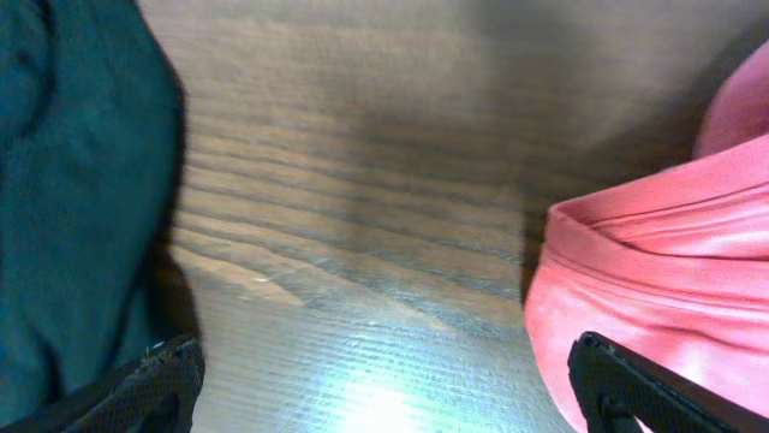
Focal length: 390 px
Pointing the fingers straight at the black garment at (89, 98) calls for a shift of 15.6 cm to the left and 3.9 cm up.
Measured along the approach axis, the fingertips are short of the black garment by 13.8 cm.
